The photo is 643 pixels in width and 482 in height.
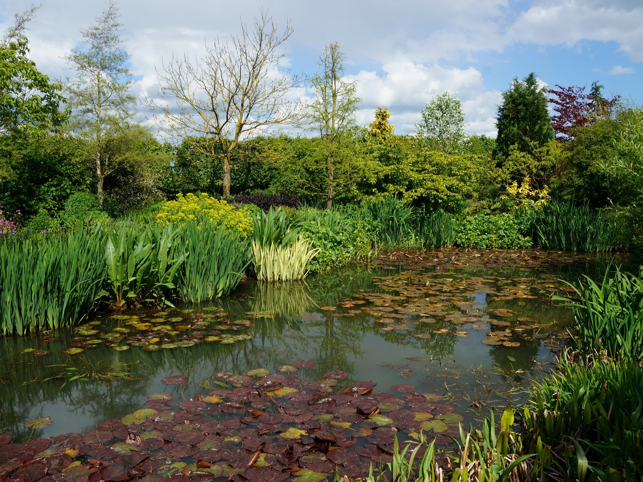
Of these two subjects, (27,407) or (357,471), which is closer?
(357,471)

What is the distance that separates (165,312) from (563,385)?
4.65 meters

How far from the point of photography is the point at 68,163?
14.9 m

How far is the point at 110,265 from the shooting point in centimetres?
567

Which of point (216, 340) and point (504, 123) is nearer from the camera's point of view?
point (216, 340)

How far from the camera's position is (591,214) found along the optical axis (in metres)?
11.9

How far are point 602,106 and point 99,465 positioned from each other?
2439 centimetres

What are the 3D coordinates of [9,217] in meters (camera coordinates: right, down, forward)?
(-9.23, -0.69, 13.35)

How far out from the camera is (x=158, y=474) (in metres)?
2.52

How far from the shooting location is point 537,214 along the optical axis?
1251 cm

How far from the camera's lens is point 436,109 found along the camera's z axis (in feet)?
92.0

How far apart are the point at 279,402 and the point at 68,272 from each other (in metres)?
3.06

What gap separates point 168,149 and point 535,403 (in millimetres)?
17826

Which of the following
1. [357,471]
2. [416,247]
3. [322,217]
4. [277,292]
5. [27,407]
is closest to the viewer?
[357,471]

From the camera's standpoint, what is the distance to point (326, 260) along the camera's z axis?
9.35 metres

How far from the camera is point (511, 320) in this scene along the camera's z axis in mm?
5863

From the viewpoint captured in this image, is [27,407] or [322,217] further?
[322,217]

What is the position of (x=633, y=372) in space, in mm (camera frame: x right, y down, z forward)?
(1652, 695, 2490)

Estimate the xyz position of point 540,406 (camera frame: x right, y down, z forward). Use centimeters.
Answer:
(122, 93, 261)

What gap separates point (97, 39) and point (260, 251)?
12163 mm

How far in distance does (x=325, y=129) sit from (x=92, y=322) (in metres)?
9.38

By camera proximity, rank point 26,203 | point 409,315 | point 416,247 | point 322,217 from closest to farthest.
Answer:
point 409,315 → point 322,217 → point 416,247 → point 26,203

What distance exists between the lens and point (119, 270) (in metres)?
5.74
